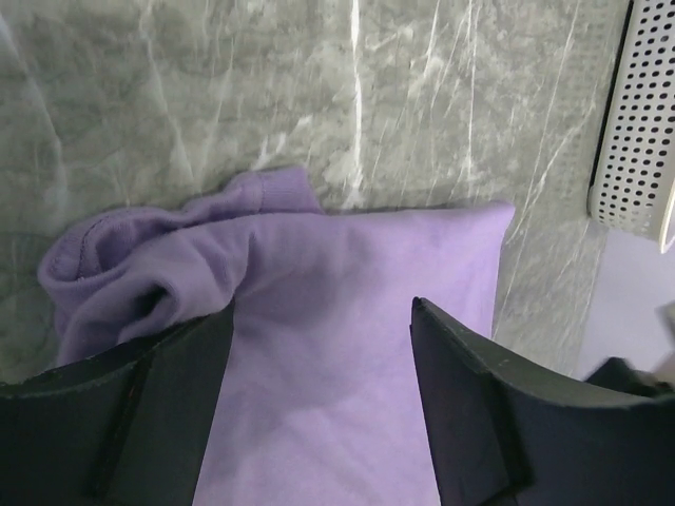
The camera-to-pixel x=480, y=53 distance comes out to twenty-five centimetres.
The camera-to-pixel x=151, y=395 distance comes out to nine centimetres.
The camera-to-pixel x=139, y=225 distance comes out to twelve centimetres.
